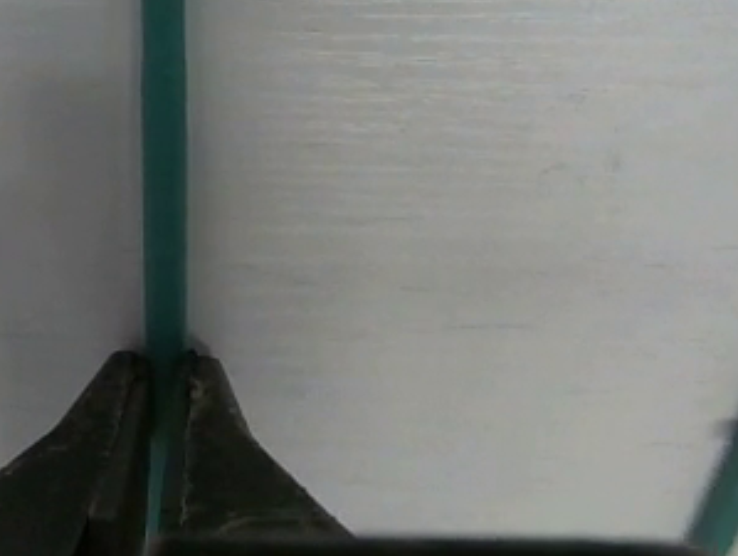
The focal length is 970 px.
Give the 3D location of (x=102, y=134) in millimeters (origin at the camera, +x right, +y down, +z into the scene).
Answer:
(-35, -19, 124)

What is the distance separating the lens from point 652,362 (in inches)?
6.31

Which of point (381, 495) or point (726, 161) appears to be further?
point (381, 495)

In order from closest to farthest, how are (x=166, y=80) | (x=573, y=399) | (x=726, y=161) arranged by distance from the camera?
(x=166, y=80) → (x=726, y=161) → (x=573, y=399)

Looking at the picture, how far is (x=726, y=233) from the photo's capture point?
14.8 centimetres

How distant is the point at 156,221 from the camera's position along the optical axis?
13.2 cm

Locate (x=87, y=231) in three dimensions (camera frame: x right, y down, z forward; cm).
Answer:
(-3.9, -0.7, 13.1)

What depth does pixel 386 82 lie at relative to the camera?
127 mm

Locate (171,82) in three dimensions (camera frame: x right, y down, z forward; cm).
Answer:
(-2.5, -2.5, 12.1)

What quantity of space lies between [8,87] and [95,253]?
27 millimetres

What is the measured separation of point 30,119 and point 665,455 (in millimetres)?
117

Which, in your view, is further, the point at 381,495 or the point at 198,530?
the point at 381,495

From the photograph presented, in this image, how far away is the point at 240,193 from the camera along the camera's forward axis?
13.2 centimetres

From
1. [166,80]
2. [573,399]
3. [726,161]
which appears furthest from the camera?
[573,399]

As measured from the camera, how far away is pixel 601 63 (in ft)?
0.43

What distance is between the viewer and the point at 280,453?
16.0 centimetres

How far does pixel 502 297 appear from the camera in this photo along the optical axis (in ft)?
0.49

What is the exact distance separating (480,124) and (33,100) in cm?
5.9

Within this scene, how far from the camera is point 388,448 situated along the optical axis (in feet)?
0.54

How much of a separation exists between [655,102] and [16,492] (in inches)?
3.74

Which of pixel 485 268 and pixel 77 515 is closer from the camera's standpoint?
pixel 77 515

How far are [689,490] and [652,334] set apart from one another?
0.04 m

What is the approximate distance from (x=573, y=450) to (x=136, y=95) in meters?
0.10
